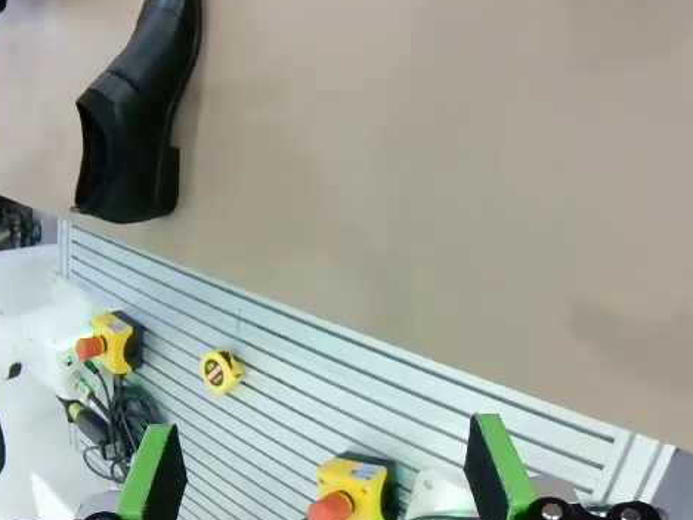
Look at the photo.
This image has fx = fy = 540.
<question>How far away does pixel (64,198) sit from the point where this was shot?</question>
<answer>66.3 centimetres</answer>
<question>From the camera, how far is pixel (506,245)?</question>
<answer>34.3 centimetres</answer>
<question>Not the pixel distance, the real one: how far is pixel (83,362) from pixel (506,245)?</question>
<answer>78.8 centimetres</answer>
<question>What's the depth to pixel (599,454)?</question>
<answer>44.4 centimetres</answer>
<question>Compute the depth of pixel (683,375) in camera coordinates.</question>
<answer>28.3 centimetres</answer>
